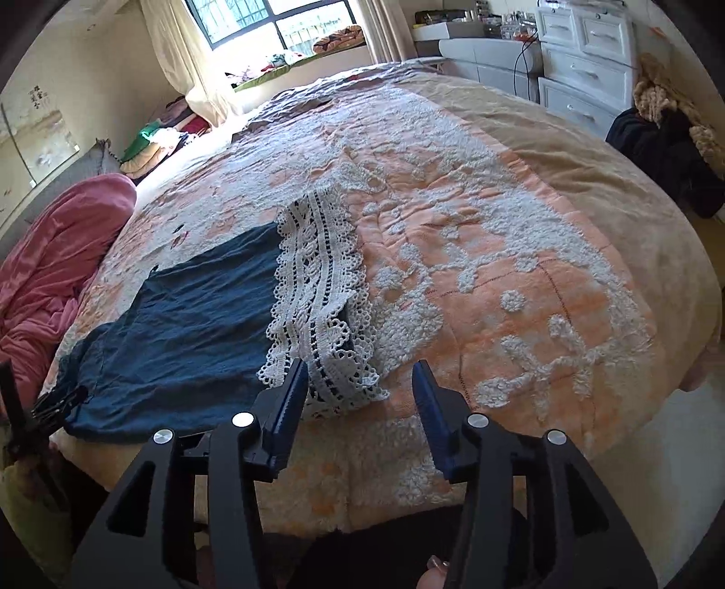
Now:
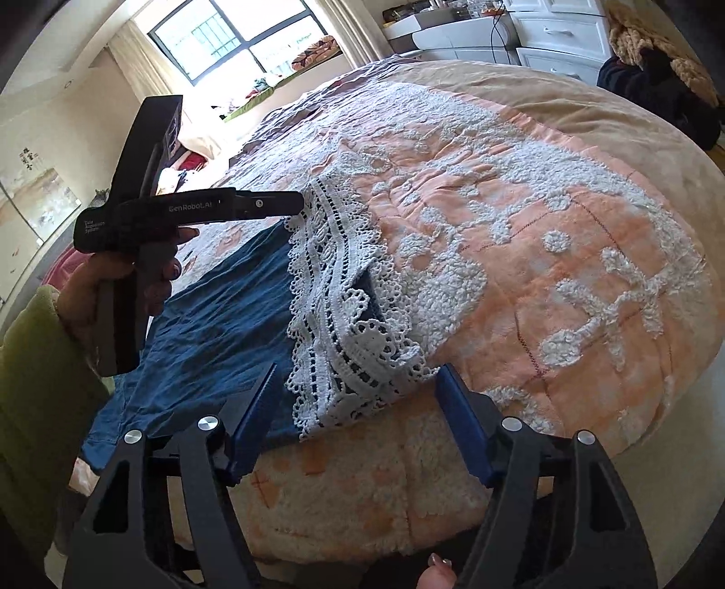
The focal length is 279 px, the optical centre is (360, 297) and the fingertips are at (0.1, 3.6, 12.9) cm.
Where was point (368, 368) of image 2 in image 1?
[338, 385]
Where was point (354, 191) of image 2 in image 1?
[346, 210]
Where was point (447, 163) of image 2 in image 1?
[437, 198]
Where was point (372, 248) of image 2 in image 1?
[354, 278]
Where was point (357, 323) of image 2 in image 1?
[338, 351]
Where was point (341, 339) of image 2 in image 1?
[322, 358]
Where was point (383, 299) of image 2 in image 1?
[355, 327]
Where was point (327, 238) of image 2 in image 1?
[314, 254]
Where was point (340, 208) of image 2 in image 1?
[330, 227]
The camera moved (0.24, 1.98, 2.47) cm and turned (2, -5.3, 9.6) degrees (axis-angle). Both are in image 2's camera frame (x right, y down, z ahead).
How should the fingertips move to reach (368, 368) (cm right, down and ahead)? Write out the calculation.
Match in image 1: (338, 385)
Lens distortion: too large to triangulate
Depth by eye ≈ 10.7 cm
Right of the camera = (x - centre x) · depth / focal length = (368 - 360) · 10.7 / 279 = 0.3 cm
Down from the camera = (y - centre y) · depth / focal length = (368 - 297) · 10.7 / 279 = 2.7 cm
From the fingertips = (right, down, depth) - fingertips = (0.3, 2.7, 10.7) - (0.1, 3.6, 12.9) = (0.2, -0.9, -2.2) cm
Between the fingers? maybe
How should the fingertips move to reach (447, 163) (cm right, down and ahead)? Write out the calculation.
Match in image 1: (437, 198)
Lens distortion: too large to triangulate
Depth by eye ≈ 21.9 cm
Right of the camera ≈ 7.7 cm
Down from the camera ≈ -12.0 cm
From the fingertips = (right, down, depth) - fingertips = (7.7, -12.0, 21.9) - (0.1, 3.6, 12.9) = (7.6, -15.6, 9.0) cm
Between the fingers? no
